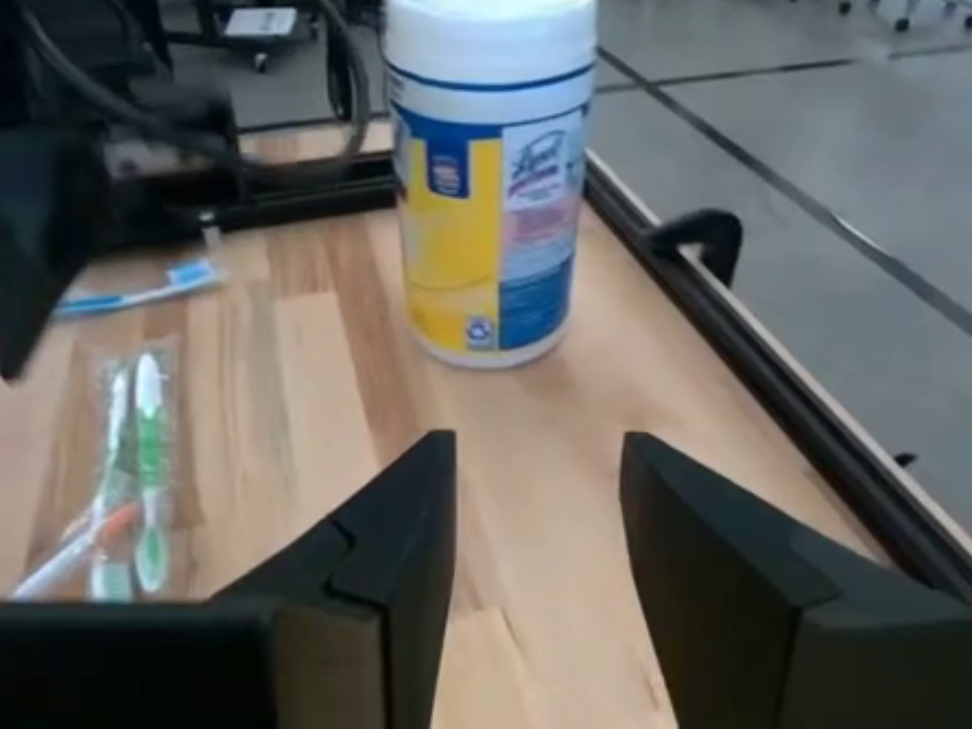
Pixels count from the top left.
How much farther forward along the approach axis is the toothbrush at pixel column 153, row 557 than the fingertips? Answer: Along the tool axis, the toothbrush at pixel column 153, row 557 sits beyond the tool tip by 7.1in.
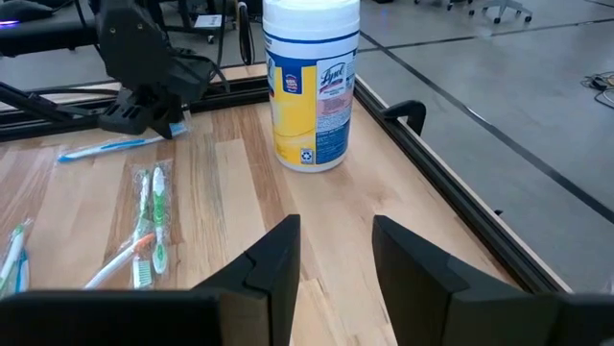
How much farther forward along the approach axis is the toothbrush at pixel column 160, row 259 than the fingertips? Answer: Along the tool axis, the toothbrush at pixel column 160, row 259 sits beyond the tool tip by 7.0in.
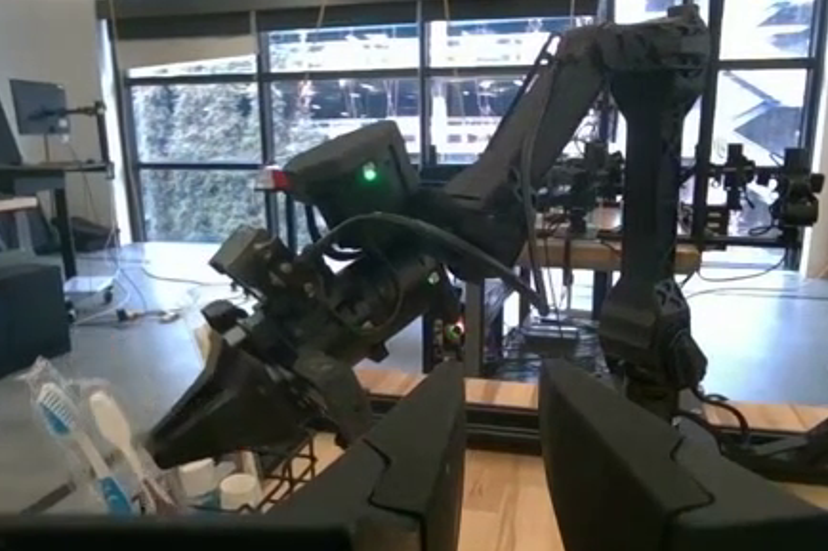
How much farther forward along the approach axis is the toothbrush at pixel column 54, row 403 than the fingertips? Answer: Along the tool axis, the toothbrush at pixel column 54, row 403 sits beyond the tool tip by 7.6in.
